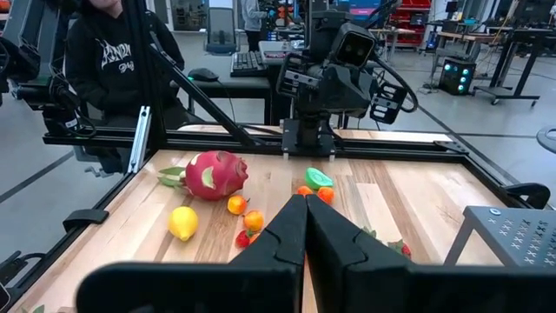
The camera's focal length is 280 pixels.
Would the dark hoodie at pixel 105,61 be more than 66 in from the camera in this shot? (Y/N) N
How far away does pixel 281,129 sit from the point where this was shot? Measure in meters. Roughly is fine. About 0.81 m from the camera.
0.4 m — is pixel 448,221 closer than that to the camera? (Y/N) N
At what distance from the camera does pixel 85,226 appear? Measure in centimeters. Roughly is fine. Maybe 44 cm.
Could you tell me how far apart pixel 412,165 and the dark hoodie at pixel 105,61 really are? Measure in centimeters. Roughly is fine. approx 113 cm
